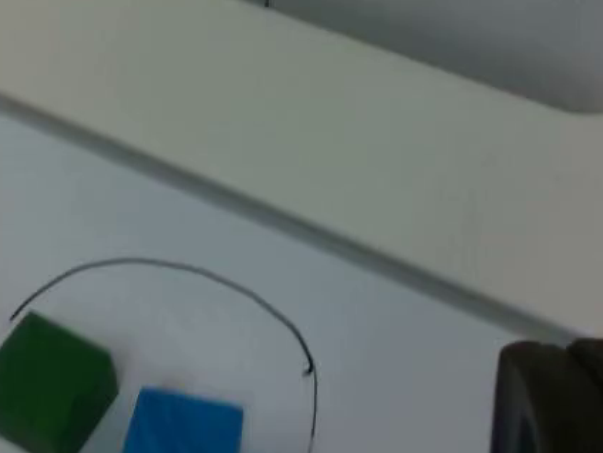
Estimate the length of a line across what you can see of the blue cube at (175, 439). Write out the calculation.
Actual size ≈ 5.1 cm
Edges: (126, 436), (239, 444)
Apparent size = √((239 - 126)² + (444 - 436)²) = 113 px
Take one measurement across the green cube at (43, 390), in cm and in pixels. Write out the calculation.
Actual size ≈ 6.1 cm
Edges: (10, 440), (79, 336)
Apparent size = √((79 - 10)² + (440 - 336)²) = 125 px
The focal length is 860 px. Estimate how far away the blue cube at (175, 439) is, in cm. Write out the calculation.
Distance = focal length · actual size / apparent size = 860 · 5.1 / 113 = 38.8 cm
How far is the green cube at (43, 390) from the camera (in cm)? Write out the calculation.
Distance = focal length · actual size / apparent size = 860 · 6.1 / 125 = 42.0 cm
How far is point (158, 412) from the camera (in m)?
0.397
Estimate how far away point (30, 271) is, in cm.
50.3
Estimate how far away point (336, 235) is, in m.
0.524
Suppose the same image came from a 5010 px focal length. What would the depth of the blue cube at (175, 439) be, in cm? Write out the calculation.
Distance = focal length · actual size / apparent size = 5010 · 5.1 / 113 = 226.1 cm
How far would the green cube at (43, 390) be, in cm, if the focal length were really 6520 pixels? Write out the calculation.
Distance = focal length · actual size / apparent size = 6520 · 6.1 / 125 = 318.2 cm
